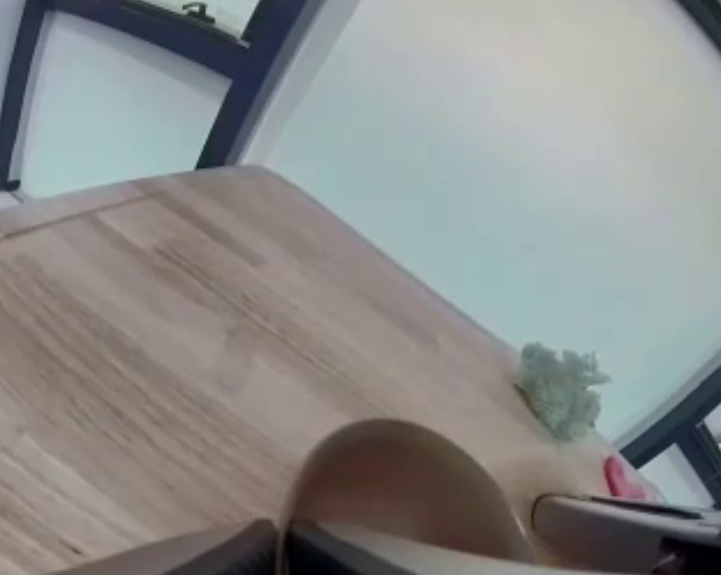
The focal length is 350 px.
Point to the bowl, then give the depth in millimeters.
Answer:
[410,472], 132 millimeters

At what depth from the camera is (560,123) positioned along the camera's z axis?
32.74 inches

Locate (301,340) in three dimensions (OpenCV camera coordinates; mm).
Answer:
(-45, 40, 262)

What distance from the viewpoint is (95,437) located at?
0.111 m

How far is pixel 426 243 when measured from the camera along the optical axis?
0.977 metres

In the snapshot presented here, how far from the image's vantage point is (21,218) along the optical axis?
168 mm

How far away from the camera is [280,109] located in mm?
889

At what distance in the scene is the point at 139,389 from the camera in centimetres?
14.1

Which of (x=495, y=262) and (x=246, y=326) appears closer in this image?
(x=246, y=326)

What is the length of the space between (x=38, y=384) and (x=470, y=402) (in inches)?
14.96

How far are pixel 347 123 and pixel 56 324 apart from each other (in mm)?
887

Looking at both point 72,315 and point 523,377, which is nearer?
point 72,315

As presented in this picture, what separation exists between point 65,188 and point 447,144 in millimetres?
1268

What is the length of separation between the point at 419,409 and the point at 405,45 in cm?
87.7

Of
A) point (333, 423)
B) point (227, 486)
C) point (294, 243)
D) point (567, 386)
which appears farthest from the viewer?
point (567, 386)

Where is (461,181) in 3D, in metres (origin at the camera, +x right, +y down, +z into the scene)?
(0.262, -0.274, 0.910)

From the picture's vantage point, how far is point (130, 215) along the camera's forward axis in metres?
0.248

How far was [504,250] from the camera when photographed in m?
0.958
